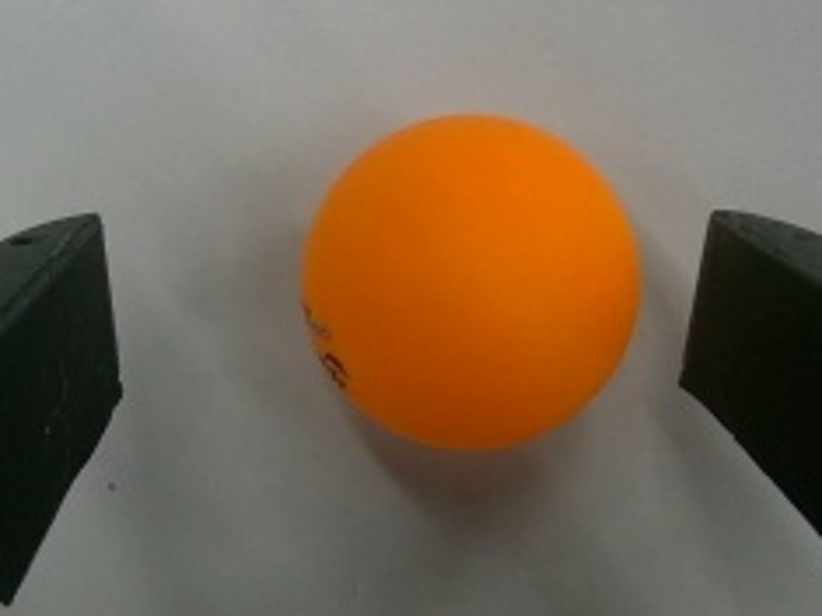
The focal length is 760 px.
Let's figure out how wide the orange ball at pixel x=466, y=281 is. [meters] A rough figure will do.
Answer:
0.04 m.
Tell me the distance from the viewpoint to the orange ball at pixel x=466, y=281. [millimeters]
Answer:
79 mm.
